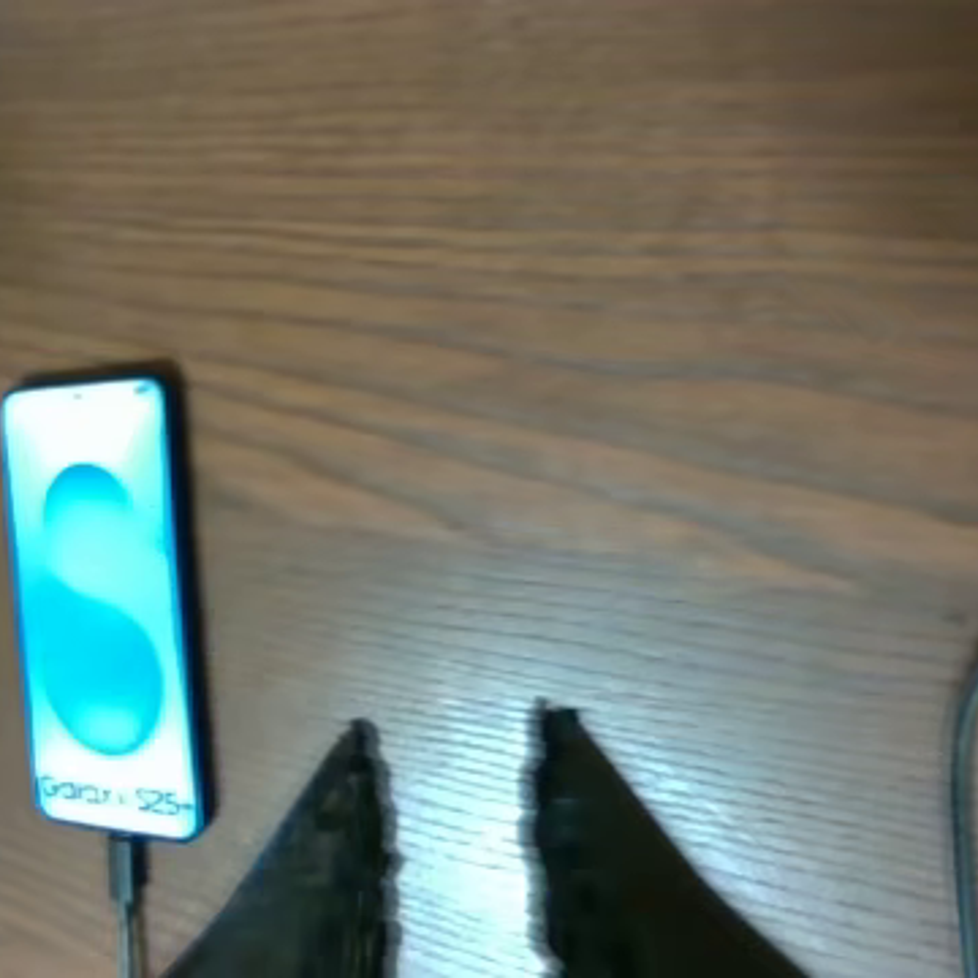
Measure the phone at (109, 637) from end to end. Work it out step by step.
Physical span ≈ 16.1 cm
Opposite edges: (88, 372), (126, 832)
Span in the image = √((126 − 88)² + (832 − 372)²) = 462 px
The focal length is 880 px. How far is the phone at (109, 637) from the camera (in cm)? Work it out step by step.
Distance from the camera = focal length × physical span ÷ span in the image = 880 × 16.1 ÷ 462 = 30.7 cm
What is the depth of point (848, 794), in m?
0.23
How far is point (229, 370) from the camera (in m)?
0.28
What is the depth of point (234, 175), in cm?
27.9
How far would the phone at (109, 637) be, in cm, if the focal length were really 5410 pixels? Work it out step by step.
Distance from the camera = focal length × physical span ÷ span in the image = 5410 × 16.1 ÷ 462 = 188.5 cm
